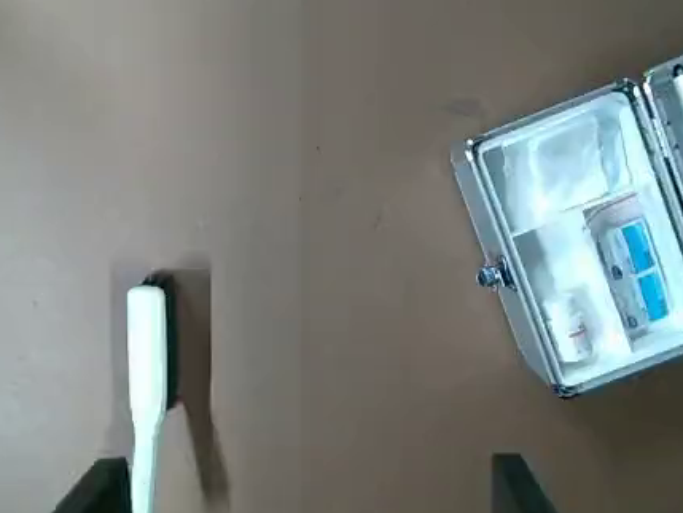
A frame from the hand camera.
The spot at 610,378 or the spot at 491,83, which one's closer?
The spot at 610,378.

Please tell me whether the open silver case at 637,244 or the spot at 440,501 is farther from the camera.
The spot at 440,501.

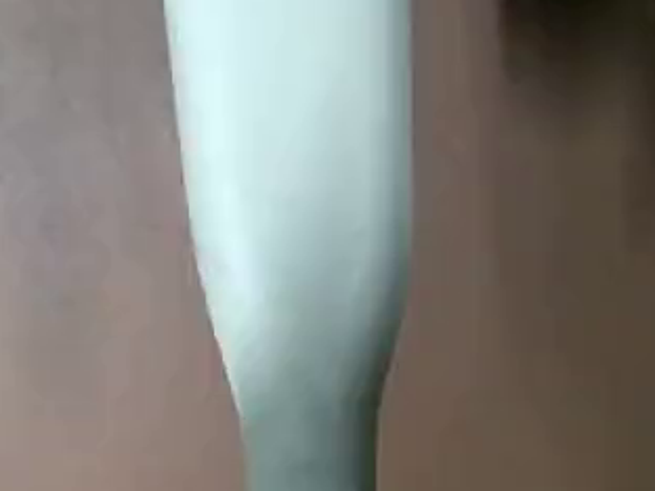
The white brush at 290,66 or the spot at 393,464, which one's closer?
The white brush at 290,66.

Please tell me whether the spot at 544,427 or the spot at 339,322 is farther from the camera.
The spot at 544,427.

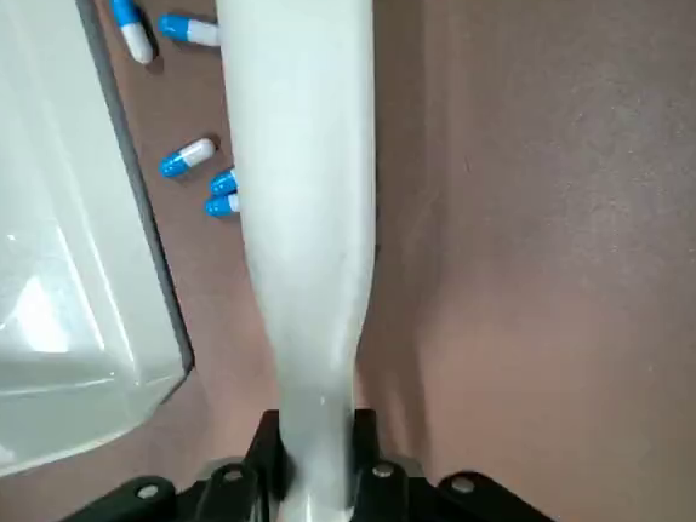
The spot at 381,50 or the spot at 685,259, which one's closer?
The spot at 381,50.

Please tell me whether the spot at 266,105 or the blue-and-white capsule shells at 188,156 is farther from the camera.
The blue-and-white capsule shells at 188,156.

